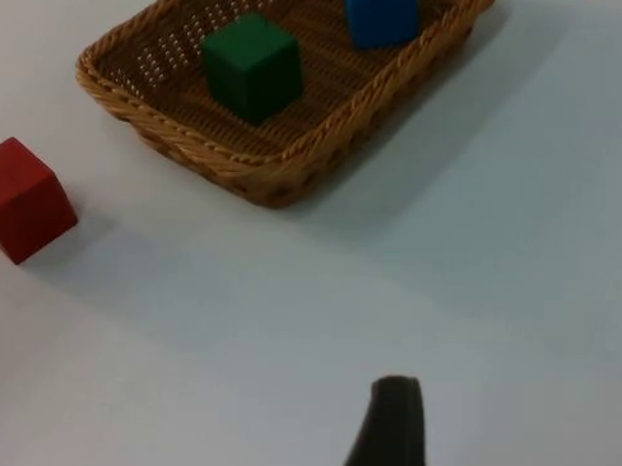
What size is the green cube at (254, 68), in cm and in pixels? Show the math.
Real size: about 7.0 cm
Opposite edges: (224, 25), (283, 108)
Size in the image = sqrt((283 - 224)^2 + (108 - 25)^2) = 102 px
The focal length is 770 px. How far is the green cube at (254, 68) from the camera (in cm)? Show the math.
Depth = focal length * real size / size in the image = 770 * 7.0 / 102 = 52.8 cm
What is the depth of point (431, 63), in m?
0.56
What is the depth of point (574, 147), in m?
0.54
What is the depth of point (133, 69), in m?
0.56
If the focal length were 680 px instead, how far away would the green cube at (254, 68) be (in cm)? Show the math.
Depth = focal length * real size / size in the image = 680 * 7.0 / 102 = 46.7 cm
